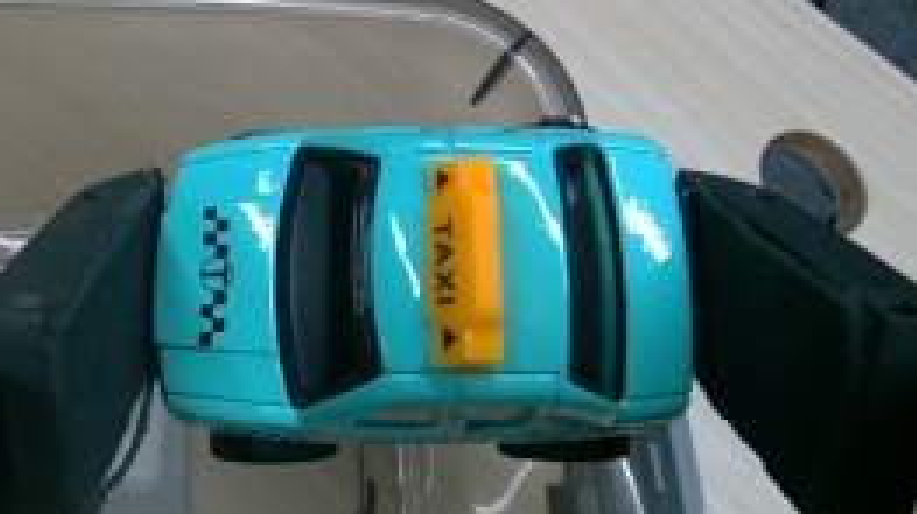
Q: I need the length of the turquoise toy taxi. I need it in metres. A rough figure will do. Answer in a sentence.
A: The length of the turquoise toy taxi is about 0.06 metres.
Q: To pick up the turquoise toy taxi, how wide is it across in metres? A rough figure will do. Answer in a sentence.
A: Measured across, the turquoise toy taxi comes to 0.03 metres.
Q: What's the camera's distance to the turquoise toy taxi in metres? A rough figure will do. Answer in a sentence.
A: The distance between the lens and the turquoise toy taxi is 0.08 metres.
